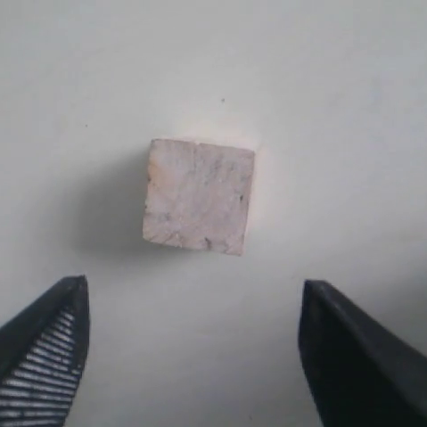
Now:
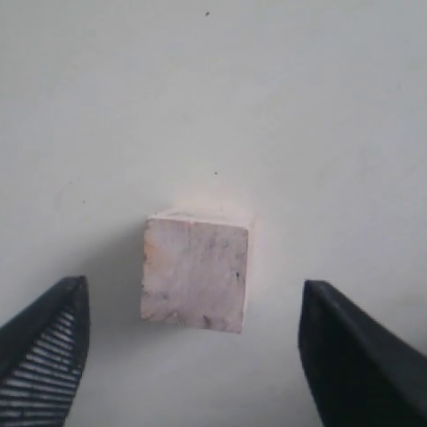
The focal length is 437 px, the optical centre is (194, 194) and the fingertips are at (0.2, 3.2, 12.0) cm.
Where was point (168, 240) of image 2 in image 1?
[172, 161]
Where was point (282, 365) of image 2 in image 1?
[278, 291]
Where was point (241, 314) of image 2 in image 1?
[242, 237]
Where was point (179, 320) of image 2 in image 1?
[181, 242]
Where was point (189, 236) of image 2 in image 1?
[194, 158]
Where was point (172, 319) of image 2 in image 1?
[174, 241]
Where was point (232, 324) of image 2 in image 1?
[233, 246]
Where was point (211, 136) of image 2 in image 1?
[218, 62]
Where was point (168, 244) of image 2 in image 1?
[173, 165]
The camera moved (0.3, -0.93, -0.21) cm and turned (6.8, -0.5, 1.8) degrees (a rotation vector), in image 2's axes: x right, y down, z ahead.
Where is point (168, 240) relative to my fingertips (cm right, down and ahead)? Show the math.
Match in image 1: (172, 161)
Lens distortion: small
Corrected for the turn = (172, 161) rotated by (-6.8, 0.5, -1.8) degrees = (176, 214)
Parallax in y = 214 - 240 = -26 px
Pixels from centre = 214 - 194 = 20 px
Depth = (focal length × move down - pixels from centre × move ahead) / parallax = (437 × (-0.93) - 20 × (-0.21)) / (-26) = (-406.41 - (-4.2)) / (-26) = -402.21 / (-26) = 15.5 cm
Right of the camera = (x - centre x) × depth / focal length = (168 - 194) × 15.5 / 437 = -0.9 cm
Down from the camera = (y - centre y) × depth / focal length = (240 - 194) × 15.5 / 437 = 1.6 cm
From the fingertips = (right, down, depth) - fingertips = (-0.9, 1.6, 15.5) - (0.2, 3.2, 12.0) = (-1.1, -1.6, 3.5) cm
Between the fingers? no
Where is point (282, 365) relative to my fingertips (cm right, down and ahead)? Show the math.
Match in image 1: (278, 291)
Lens distortion: small, but the parallax is too slight for a reliable depth
Estimated depth ≈ 19.4 cm
Right of the camera = (x - centre x) × depth / focal length = (282 - 194) × 19.4 / 437 = 3.9 cm
Down from the camera = (y - centre y) × depth / focal length = (365 - 194) × 19.4 / 437 = 7.6 cm
From the fingertips = (right, down, depth) - fingertips = (3.9, 7.6, 19.4) - (0.2, 3.2, 12.0) = (3.7, 4.4, 7.4) cm
Between the fingers? no
